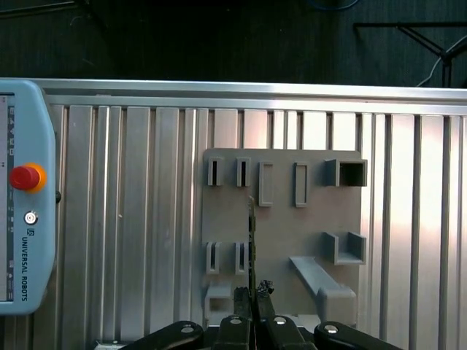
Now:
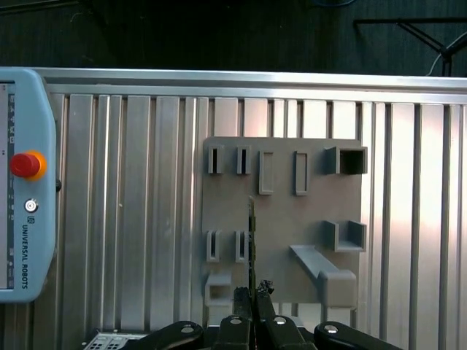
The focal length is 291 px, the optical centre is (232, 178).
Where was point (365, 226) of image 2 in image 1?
[364, 238]
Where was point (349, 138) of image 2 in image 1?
[349, 149]
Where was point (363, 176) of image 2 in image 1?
[362, 188]
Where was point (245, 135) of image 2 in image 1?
[245, 146]
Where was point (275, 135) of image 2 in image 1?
[275, 147]
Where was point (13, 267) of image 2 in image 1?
[13, 279]
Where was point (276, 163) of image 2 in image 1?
[276, 175]
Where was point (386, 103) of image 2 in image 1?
[386, 114]
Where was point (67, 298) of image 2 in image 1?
[67, 309]
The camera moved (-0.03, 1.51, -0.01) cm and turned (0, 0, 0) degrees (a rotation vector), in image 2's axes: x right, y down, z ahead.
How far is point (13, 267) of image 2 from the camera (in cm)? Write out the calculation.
In image 1: (13, 279)
Lens distortion: small
Corrected for the turn = (13, 279) rotated by (0, 0, 0) degrees = (13, 279)
Disparity in y = 279 - 267 = 12 px
Pixels from centre = 279 - 178 = 101 px
Depth = (focal length · move down - pixels from centre · move ahead) / disparity = (291 · 1.51 - 101 · (-0.01)) / 12 = (439.41 - (-1.01)) / 12 = 440.42 / 12 = 36.7 cm
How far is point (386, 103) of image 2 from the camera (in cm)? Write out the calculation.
In image 1: (386, 114)
Lens distortion: small
Corrected for the turn = (386, 114) rotated by (0, 0, 0) degrees = (386, 114)
Disparity in y = 114 - 103 = 11 px
Pixels from centre = 114 - 178 = -64 px
Depth = (focal length · move down - pixels from centre · move ahead) / disparity = (291 · 1.51 - (-64) · (-0.01)) / 11 = (439.41 - 0.64) / 11 = 438.77 / 11 = 39.9 cm
